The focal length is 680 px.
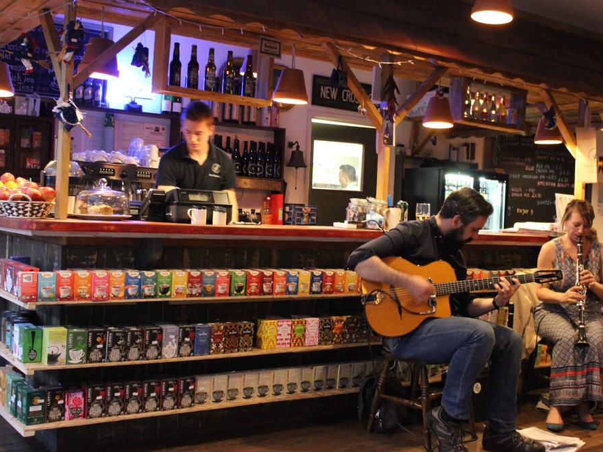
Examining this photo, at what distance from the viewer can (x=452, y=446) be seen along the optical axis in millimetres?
3418

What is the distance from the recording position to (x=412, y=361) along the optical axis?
3.67m

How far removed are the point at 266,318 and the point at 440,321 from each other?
111 centimetres

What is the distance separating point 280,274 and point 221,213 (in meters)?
0.51

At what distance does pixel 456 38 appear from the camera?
552cm

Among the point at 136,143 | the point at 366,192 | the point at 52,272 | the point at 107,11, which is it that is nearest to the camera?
the point at 52,272

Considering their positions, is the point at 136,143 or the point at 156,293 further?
the point at 136,143

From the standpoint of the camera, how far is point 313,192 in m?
8.44

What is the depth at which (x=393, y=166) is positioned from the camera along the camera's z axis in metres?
9.12

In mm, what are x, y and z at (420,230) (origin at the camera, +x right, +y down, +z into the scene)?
(649, 22, 3668)

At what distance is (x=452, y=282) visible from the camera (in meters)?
3.62

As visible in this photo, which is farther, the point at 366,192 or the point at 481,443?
the point at 366,192

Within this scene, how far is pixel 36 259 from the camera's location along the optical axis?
13.1 feet

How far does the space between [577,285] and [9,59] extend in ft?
19.6

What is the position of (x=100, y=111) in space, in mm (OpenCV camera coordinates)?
(-2092, -1195, 7074)

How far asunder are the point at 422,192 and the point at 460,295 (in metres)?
5.17

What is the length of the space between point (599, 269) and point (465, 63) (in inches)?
75.0

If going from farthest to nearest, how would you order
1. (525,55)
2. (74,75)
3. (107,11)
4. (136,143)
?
(136,143) > (525,55) > (107,11) > (74,75)

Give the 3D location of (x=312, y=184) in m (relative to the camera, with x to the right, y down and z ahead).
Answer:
(0.14, -0.52, 8.44)

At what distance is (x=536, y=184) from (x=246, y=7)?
24.0ft

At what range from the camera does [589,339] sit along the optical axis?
175 inches

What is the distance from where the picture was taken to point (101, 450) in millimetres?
3670

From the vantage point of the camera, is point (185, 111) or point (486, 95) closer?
point (185, 111)
